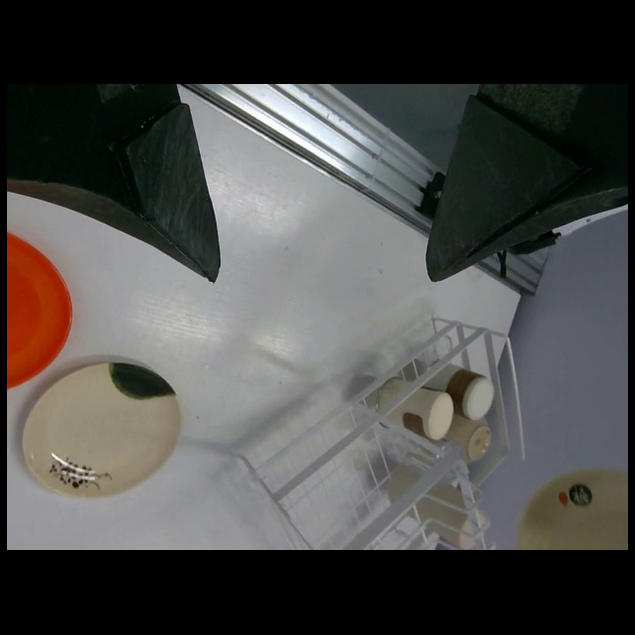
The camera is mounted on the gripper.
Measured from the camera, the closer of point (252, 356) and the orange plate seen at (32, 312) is the orange plate seen at (32, 312).
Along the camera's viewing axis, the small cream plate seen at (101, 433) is 41.6 centimeters out.
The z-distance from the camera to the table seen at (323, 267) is 53.6 centimeters.
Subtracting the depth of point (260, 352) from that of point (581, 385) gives 21.0 centimeters.
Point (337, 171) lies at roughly 52.0 centimeters from the camera.
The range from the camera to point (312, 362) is 55.4 centimeters.
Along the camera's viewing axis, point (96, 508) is 42.8 centimeters out.
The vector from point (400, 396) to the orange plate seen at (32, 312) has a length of 42.4 centimeters.
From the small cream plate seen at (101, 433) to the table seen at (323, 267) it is 33.5 centimeters.
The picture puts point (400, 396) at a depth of 51.7 centimeters.
